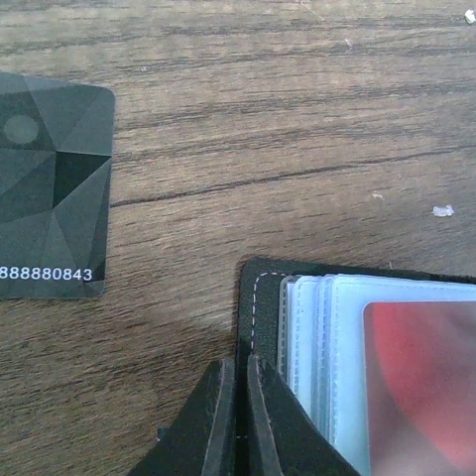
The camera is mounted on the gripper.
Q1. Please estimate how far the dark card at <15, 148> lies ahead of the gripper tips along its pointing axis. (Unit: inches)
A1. 0.8 inches

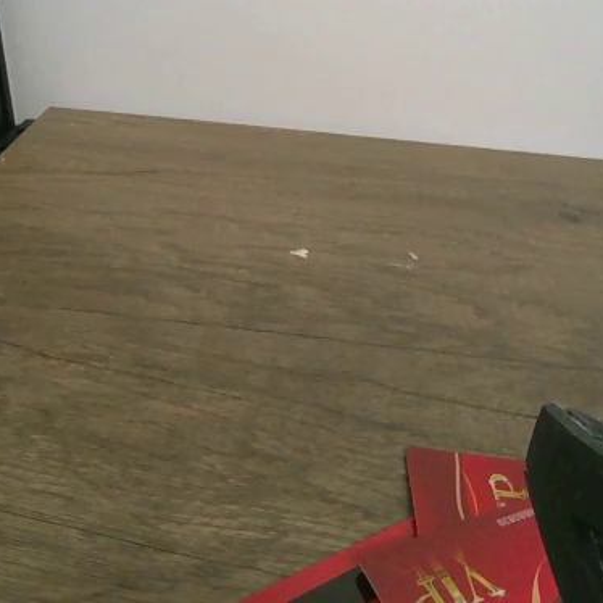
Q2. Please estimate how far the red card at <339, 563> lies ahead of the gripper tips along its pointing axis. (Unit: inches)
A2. 2.6 inches

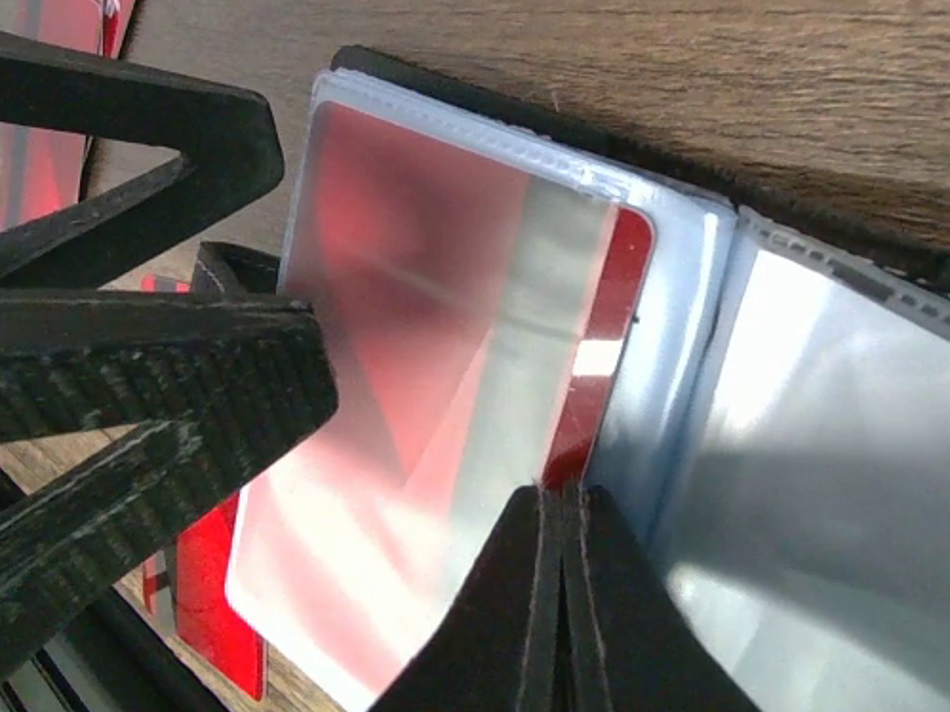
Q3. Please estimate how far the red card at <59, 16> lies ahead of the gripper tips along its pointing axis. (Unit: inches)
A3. 5.1 inches

